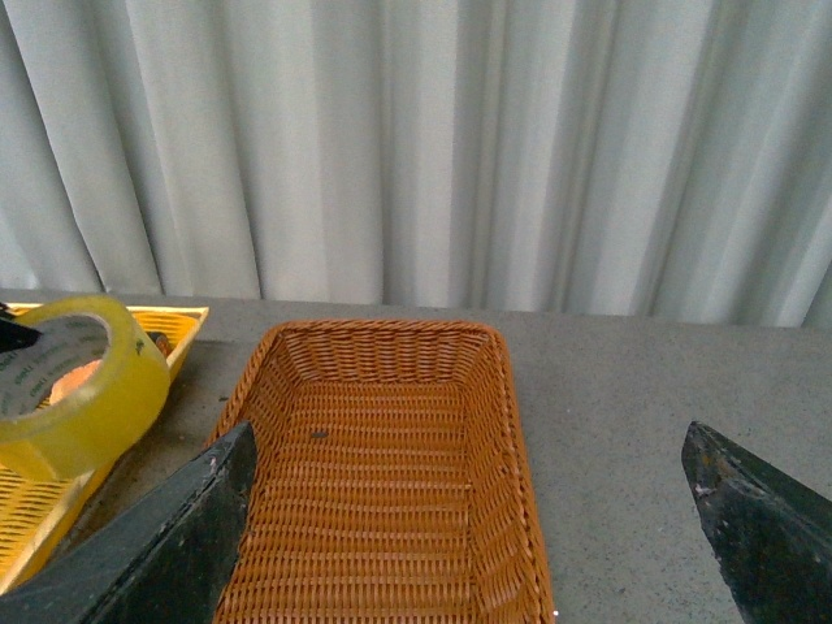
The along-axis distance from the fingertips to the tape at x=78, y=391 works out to 17 cm.
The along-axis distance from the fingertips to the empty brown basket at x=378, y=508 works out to 20 cm.
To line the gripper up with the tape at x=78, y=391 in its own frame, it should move 21 cm left and 13 cm down.
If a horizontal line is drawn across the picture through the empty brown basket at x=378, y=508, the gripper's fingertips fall above it.
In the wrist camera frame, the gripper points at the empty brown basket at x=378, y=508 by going down.
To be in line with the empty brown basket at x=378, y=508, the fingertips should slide 4 cm left.
